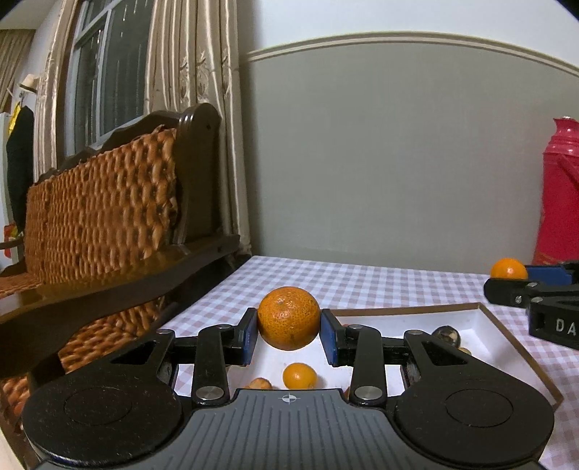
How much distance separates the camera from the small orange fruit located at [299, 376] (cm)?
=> 24.7 cm
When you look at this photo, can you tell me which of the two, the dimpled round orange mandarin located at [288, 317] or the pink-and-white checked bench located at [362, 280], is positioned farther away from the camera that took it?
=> the pink-and-white checked bench
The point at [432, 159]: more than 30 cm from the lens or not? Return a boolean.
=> true
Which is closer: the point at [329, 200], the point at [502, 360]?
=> the point at [502, 360]
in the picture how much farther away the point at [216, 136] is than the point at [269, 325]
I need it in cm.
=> 47.7 cm
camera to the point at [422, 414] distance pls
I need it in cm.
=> 4.8 cm
